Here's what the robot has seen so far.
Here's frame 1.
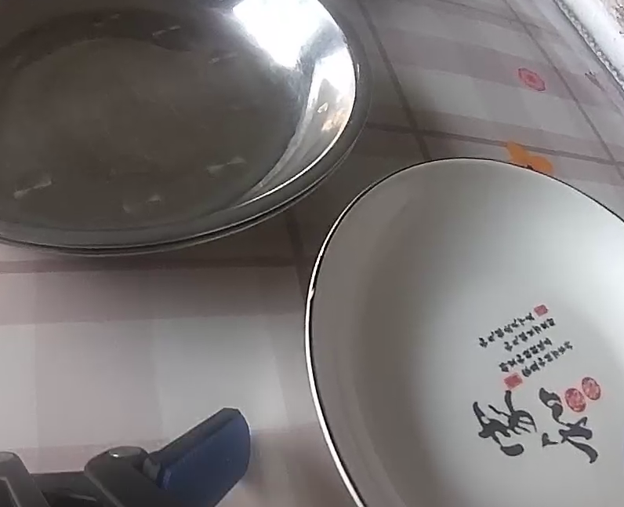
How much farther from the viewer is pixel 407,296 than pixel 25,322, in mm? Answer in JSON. {"result_mm": 25}
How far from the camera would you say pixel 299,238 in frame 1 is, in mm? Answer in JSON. {"result_mm": 211}
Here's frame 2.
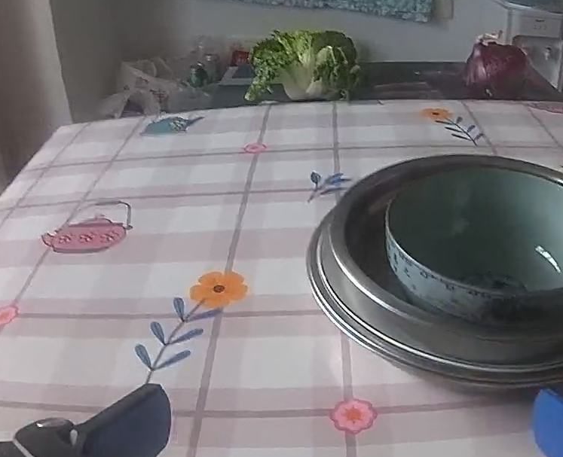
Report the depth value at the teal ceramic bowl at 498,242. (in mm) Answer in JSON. {"result_mm": 301}
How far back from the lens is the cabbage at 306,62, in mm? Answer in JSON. {"result_mm": 740}
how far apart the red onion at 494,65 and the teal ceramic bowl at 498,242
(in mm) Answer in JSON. {"result_mm": 500}
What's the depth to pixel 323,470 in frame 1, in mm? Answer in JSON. {"result_mm": 160}
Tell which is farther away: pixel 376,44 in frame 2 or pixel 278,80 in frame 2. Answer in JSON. {"result": "pixel 376,44 in frame 2"}
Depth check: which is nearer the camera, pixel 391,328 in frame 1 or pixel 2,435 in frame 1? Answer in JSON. {"result": "pixel 2,435 in frame 1"}
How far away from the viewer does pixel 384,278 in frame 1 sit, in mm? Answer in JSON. {"result_mm": 181}
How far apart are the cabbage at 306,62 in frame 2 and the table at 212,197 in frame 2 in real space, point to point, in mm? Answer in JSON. {"result_mm": 363}
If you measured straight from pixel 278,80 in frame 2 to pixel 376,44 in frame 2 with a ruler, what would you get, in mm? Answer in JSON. {"result_mm": 1501}
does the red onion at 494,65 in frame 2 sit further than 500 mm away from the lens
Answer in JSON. {"result": true}
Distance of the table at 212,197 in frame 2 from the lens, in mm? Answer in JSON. {"result_mm": 450}
